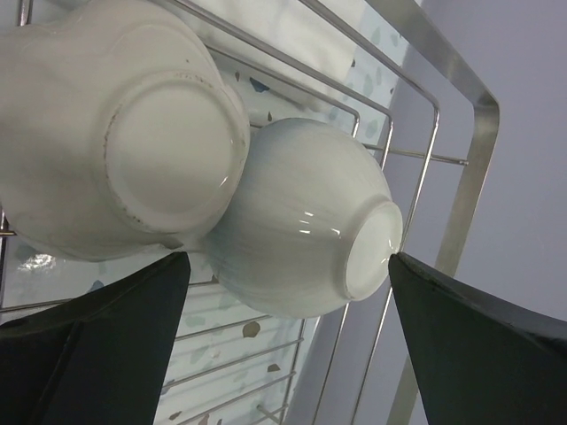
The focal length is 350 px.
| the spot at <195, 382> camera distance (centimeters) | 24.1 |
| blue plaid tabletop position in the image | Not in frame |
